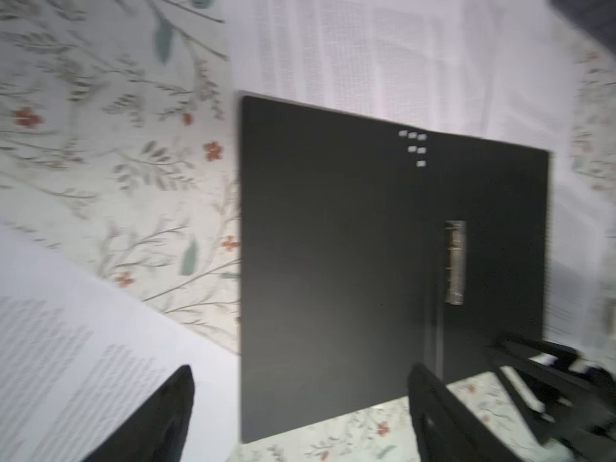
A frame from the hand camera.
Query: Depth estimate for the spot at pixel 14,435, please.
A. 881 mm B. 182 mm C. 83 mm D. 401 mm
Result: B
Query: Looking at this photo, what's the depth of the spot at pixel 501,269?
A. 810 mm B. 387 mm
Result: B
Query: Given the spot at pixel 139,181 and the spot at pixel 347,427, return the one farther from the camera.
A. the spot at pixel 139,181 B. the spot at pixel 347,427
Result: B
